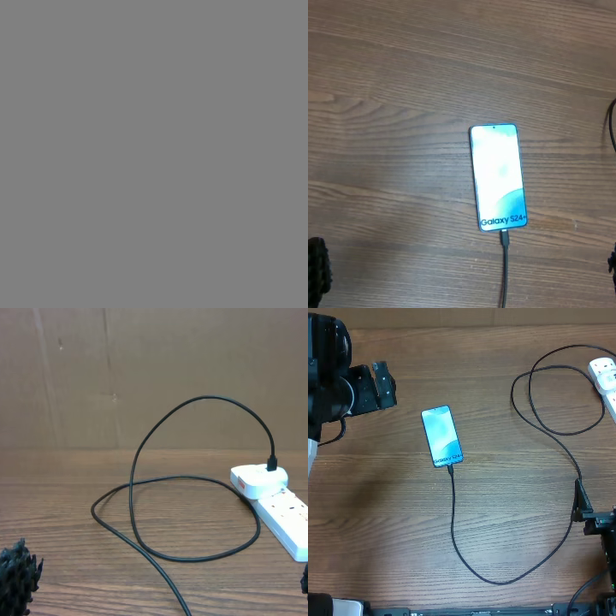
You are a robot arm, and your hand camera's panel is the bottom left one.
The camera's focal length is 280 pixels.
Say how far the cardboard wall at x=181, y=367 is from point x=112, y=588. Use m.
Around 0.432 meters
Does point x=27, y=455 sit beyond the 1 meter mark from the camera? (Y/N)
N
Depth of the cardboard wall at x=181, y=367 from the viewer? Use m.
Around 0.565 meters
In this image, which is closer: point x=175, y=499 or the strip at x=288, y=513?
The strip at x=288, y=513
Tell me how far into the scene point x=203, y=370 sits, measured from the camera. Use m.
Around 0.561 meters
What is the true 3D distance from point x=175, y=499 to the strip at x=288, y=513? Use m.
Around 0.173 meters
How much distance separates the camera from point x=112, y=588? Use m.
Around 0.307 meters
